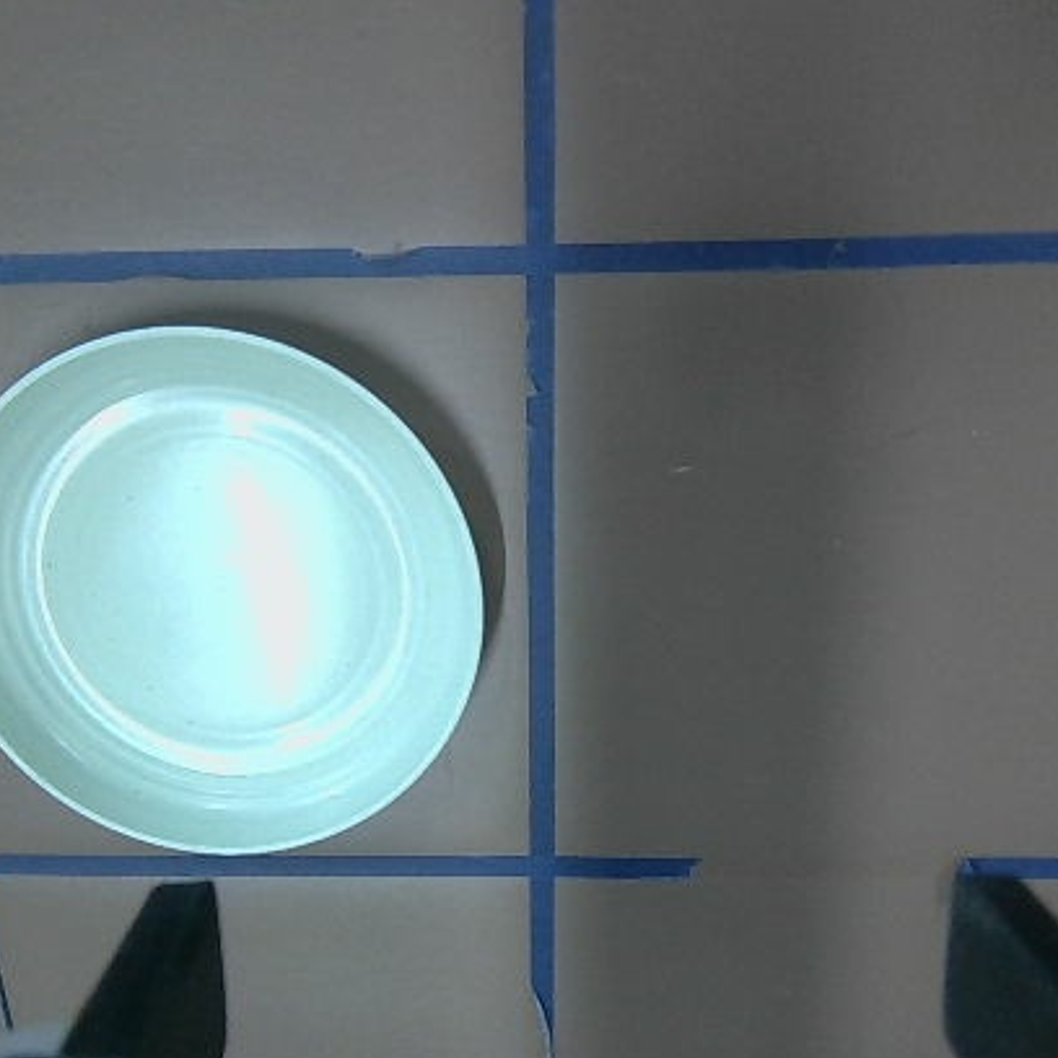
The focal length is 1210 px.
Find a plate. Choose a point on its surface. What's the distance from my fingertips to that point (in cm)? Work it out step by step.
Where the fingertips would meet: pixel (582, 908), depth ≈ 15.9 cm
Plate: pixel (206, 576), depth ≈ 44.5 cm
Ahead = object depth − fingertip depth = 44.5 − 15.9 = 28.6 cm
Right of the fingertips ≈ -11.7 cm
Down from the fingertips ≈ -5.2 cm
Distance = √(ahead² + right² + down²) = √(28.6² + (-11.7)² + (-5.2)²) = 31.3 cm
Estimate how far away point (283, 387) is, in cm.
41.3
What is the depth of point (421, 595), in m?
0.439
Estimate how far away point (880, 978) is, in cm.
50.0
